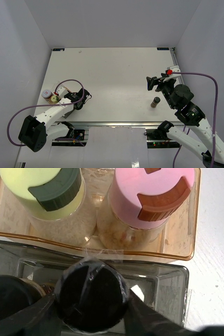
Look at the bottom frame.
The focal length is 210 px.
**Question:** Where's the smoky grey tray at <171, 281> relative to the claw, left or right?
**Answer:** right

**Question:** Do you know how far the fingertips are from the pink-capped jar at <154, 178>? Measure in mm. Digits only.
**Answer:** 84

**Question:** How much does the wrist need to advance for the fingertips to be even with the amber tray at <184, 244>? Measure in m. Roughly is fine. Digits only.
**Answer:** 0.04

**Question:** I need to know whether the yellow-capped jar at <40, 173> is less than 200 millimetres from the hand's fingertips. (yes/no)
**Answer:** Yes

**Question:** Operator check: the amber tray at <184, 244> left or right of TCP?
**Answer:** right

